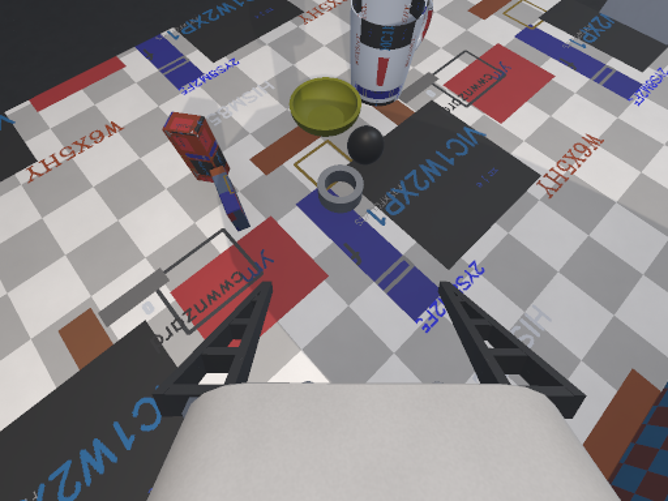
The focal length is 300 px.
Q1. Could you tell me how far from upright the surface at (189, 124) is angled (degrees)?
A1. 89

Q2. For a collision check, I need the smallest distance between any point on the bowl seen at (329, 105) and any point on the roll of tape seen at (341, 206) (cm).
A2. 4

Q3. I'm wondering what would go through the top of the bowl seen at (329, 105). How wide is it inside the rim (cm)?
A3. 7

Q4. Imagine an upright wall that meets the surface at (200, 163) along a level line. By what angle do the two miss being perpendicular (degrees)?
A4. 90

